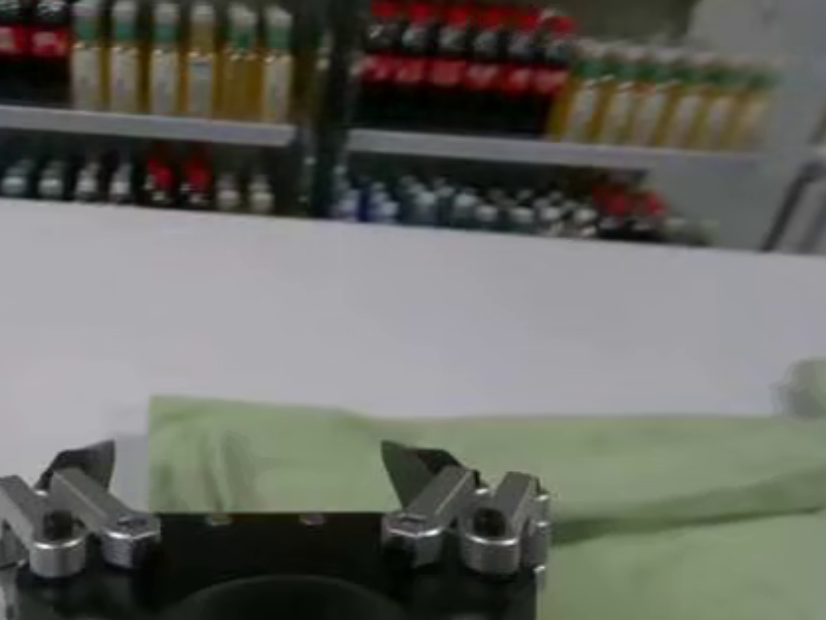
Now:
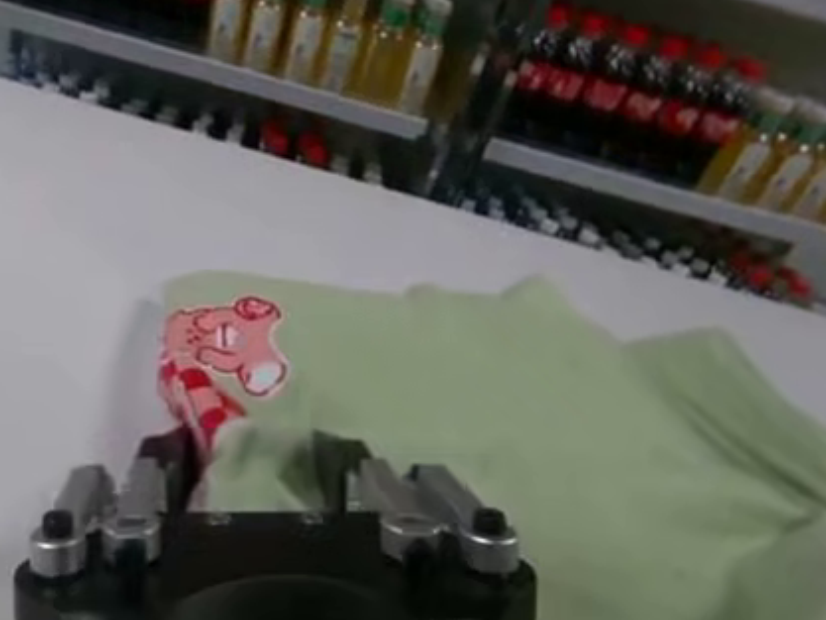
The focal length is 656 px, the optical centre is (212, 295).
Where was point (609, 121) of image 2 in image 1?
[454, 94]
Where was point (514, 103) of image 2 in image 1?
[365, 95]
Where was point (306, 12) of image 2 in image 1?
[160, 51]
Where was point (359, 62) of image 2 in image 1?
[219, 86]
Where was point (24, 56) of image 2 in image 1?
out of view
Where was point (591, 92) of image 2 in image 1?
[432, 71]
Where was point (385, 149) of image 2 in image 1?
[264, 156]
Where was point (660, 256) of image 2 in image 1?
[532, 203]
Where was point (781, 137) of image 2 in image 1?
[606, 79]
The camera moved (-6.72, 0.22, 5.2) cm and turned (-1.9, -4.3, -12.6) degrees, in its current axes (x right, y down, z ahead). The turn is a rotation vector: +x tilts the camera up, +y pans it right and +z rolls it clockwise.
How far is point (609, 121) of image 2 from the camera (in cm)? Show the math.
Match in image 1: (454, 94)
Lens distortion: small
Corrected for the turn = (454, 94) rotated by (1.9, 4.3, 12.6) degrees = (557, 129)
Parallax in x = 557 − 609 = -52 px
Pixels from centre = 557 − 212 = 345 px
Depth = (focal length × move right − pixels from centre × move ahead) ÷ parallax = (656 × (-6.72) − 345 × 5.2) ÷ (-52) = (-4408.32 − 1794) ÷ (-52) = -6202.32 ÷ (-52) = 119.3 cm
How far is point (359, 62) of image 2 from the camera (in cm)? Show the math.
Match in image 1: (219, 86)
Lens distortion: small
Corrected for the turn = (219, 86) rotated by (1.9, 4.3, 12.6) degrees = (317, 73)
Parallax in x = 317 − 359 = -42 px
Pixels from centre = 317 − 212 = 105 px
Depth = (focal length × move right − pixels from centre × move ahead) ÷ parallax = (656 × (-6.72) − 105 × 5.2) ÷ (-42) = (-4408.32 − 546) ÷ (-42) = -4954.32 ÷ (-42) = 118.0 cm
